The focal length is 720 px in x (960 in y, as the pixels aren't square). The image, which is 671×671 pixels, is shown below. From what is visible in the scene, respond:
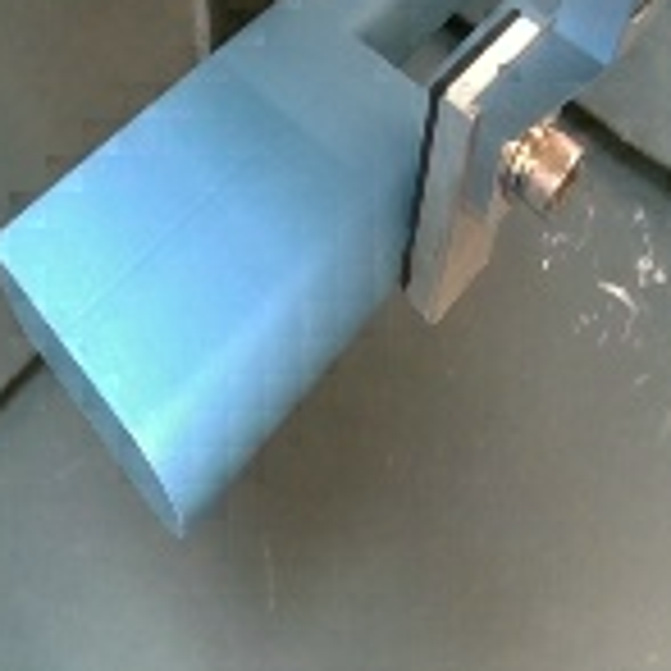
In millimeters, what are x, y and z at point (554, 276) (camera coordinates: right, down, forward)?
(77, -16, 259)

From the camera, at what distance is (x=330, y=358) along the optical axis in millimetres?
138

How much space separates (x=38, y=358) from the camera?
238 millimetres

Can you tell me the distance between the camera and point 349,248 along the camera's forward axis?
134 millimetres

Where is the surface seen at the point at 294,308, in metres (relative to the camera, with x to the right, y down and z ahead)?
(-0.007, -0.004, 0.127)

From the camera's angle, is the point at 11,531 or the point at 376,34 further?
the point at 11,531

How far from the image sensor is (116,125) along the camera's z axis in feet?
0.784

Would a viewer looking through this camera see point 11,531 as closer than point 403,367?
Yes

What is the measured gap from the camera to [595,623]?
0.212 metres

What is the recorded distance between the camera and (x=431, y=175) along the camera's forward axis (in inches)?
4.93

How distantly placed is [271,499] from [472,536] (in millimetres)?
61

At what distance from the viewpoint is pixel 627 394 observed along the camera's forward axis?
241 millimetres

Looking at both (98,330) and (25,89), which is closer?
(98,330)

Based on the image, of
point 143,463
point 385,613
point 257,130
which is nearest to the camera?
point 143,463

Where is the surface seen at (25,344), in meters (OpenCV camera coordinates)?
(-0.101, 0.002, 0.227)

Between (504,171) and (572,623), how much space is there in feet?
0.427

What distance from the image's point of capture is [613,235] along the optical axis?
0.266 m

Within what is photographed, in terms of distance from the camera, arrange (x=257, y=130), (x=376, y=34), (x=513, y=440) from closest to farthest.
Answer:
(x=257, y=130), (x=376, y=34), (x=513, y=440)

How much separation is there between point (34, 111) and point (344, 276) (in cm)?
14.0

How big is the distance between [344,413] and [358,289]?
100 millimetres

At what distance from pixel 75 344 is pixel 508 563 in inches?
5.76

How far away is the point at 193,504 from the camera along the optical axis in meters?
0.121

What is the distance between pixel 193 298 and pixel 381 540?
115mm
